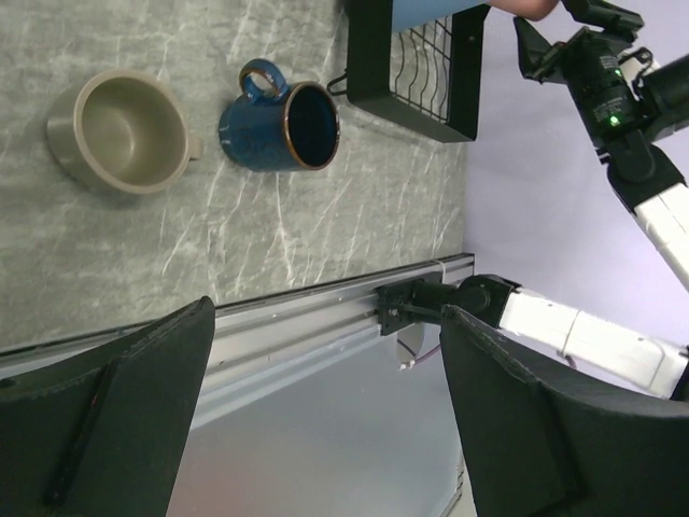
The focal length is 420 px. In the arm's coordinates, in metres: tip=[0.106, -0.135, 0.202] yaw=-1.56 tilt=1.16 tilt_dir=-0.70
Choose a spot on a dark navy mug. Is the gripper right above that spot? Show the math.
Dark navy mug: pixel (281, 128)
Going straight down, the gripper lands at: (72, 266)
Gap right in the image ~ 0.104 m
Gap up in the image ~ 0.093 m
Image right, in the arm's axes = (cos(yaw), sin(yaw)) = (cos(-1.56), sin(-1.56)) = (0.011, -1.000)
Image up, in the arm's axes = (-sin(yaw), cos(yaw)) = (1.000, 0.011)
Move = gap right * image right + gap up * image up = 0.104 * (0.011, -1.000) + 0.093 * (1.000, 0.011) = (0.094, -0.103) m
Target = tip + move = (0.106, -0.135) + (0.094, -0.103) = (0.200, -0.238) m
Length of the move = sqrt(0.094**2 + (-0.103)**2) = 0.139 m
Lined up (within 0.02 m)? 0.139 >= 0.02, so no
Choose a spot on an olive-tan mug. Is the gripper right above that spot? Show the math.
Olive-tan mug: pixel (121, 135)
Going straight down, the gripper lands at: (72, 266)
Gap right in the image ~ 0.028 m
Gap up in the image ~ 0.084 m
Image right, in the arm's axes = (cos(yaw), sin(yaw)) = (cos(-1.56), sin(-1.56)) = (0.011, -1.000)
Image up, in the arm's axes = (-sin(yaw), cos(yaw)) = (1.000, 0.011)
Move = gap right * image right + gap up * image up = 0.028 * (0.011, -1.000) + 0.084 * (1.000, 0.011) = (0.084, -0.027) m
Target = tip + move = (0.106, -0.135) + (0.084, -0.027) = (0.190, -0.162) m
Length of the move = sqrt(0.084**2 + (-0.027)**2) = 0.088 m
Lined up (within 0.02 m)? 0.088 >= 0.02, so no
